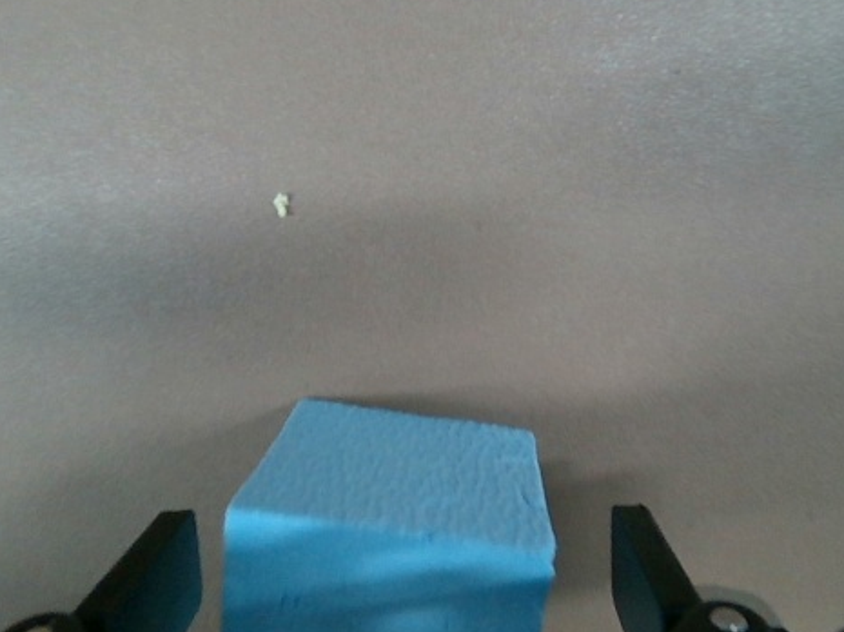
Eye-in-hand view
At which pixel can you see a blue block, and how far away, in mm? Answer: (391,554), 120 millimeters
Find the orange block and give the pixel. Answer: orange block not found
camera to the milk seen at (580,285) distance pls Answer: no milk in this image
